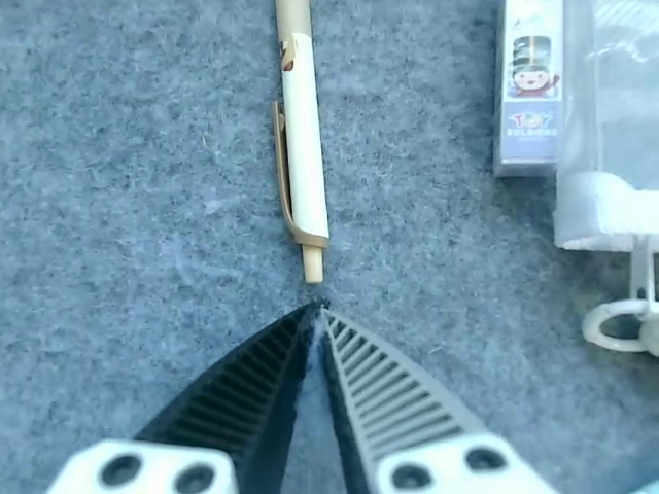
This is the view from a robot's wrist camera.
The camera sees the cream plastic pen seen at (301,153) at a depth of 14.4 cm.
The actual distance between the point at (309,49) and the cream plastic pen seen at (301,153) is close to 3.5 cm.
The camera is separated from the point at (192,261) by 15.3 cm.
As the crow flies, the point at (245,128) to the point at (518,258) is 9.7 cm.
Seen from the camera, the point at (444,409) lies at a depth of 8.9 cm.
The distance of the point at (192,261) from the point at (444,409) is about 9.7 cm.
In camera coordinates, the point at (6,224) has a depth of 16.4 cm.
